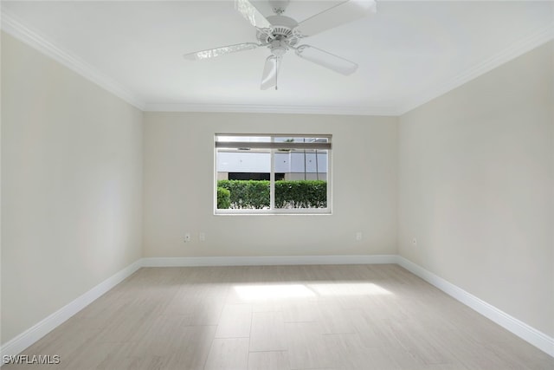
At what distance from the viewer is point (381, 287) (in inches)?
128

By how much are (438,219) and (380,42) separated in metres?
2.16

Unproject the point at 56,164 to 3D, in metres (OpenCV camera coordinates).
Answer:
(-1.87, -0.18, 2.31)

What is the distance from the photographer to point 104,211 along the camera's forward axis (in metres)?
3.03

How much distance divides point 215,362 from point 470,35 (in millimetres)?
3039

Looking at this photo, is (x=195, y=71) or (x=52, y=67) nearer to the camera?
(x=52, y=67)

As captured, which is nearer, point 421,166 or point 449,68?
point 449,68

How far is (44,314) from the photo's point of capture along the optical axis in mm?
2209

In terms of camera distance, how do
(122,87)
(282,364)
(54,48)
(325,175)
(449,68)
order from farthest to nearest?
1. (325,175)
2. (122,87)
3. (449,68)
4. (54,48)
5. (282,364)

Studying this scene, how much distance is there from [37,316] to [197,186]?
7.34 feet

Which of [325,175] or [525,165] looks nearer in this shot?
[525,165]

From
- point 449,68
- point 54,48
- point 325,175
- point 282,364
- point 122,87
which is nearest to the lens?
point 282,364

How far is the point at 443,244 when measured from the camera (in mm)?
3139

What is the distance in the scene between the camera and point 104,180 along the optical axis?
302 cm

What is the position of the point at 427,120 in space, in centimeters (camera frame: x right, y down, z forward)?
(190, -81, 346)

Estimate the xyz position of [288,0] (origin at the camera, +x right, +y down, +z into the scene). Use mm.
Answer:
(72, -1130, 1673)

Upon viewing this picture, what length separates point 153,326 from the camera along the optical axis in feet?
7.77

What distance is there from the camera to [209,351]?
2.01 metres

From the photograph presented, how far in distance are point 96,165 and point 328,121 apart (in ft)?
10.0

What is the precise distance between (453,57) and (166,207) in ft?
12.6

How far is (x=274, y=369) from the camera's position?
1.82 m

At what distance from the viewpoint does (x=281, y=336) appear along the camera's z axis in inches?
87.0

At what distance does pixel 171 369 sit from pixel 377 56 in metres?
2.94
